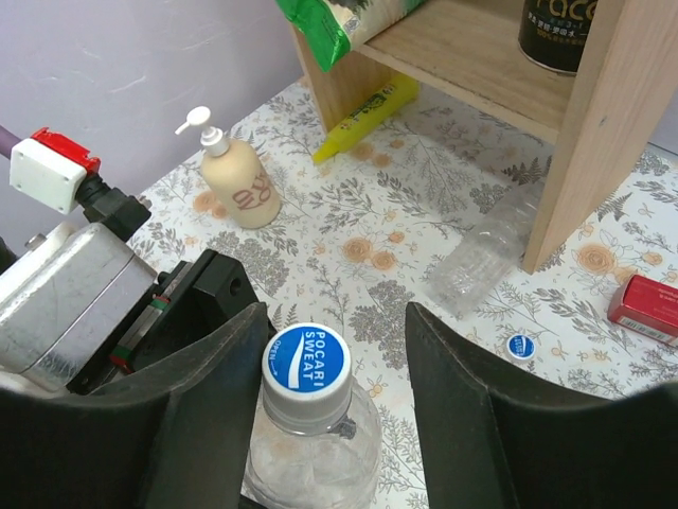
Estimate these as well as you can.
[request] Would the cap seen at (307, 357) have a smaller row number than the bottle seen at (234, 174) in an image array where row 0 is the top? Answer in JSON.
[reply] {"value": "no"}
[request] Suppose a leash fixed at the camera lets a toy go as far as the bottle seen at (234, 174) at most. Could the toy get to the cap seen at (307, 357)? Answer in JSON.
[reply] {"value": "yes"}
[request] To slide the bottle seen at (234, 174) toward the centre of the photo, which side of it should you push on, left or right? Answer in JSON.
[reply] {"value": "left"}
